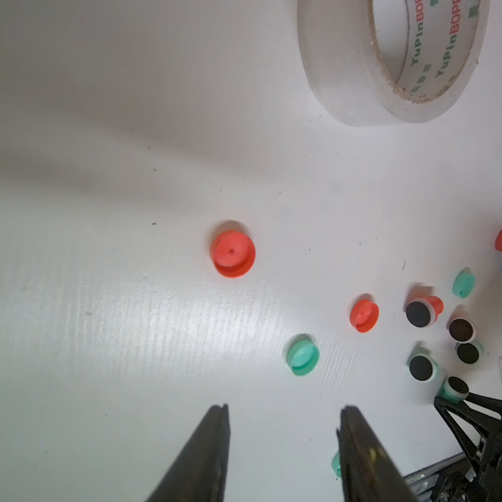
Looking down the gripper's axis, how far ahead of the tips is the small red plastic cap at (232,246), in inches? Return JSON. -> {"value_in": 3.7}
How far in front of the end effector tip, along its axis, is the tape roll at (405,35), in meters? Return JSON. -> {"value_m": 0.170}
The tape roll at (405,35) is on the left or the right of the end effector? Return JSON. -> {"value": "right"}
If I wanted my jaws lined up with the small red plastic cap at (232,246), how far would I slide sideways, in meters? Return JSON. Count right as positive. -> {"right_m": -0.031}
